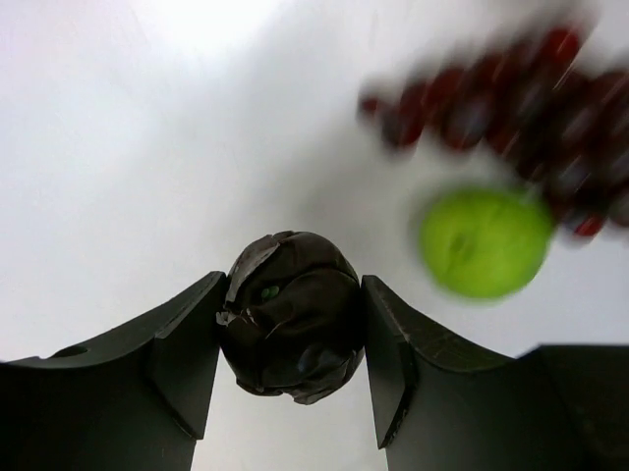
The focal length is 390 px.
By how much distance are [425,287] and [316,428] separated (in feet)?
0.568

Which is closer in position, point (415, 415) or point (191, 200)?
point (415, 415)

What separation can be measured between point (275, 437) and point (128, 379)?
325 millimetres

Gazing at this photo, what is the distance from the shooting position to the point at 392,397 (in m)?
0.087

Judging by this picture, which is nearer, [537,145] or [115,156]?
[537,145]

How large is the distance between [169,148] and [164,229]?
0.055m

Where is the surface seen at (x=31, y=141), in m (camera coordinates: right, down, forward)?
(-0.162, -0.058, 0.225)

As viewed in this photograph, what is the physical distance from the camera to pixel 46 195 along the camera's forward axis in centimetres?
24.1

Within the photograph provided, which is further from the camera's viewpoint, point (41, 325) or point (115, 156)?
point (41, 325)

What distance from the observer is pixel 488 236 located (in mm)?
192

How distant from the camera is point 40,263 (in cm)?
26.6

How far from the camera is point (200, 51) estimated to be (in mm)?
202

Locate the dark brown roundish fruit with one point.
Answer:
(290,314)

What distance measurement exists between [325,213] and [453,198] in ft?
0.254

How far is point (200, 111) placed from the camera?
21.7 cm

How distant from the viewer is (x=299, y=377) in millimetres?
118

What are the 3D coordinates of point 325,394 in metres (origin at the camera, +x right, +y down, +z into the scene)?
(0.007, 0.054, 0.134)

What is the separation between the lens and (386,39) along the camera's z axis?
0.655 ft
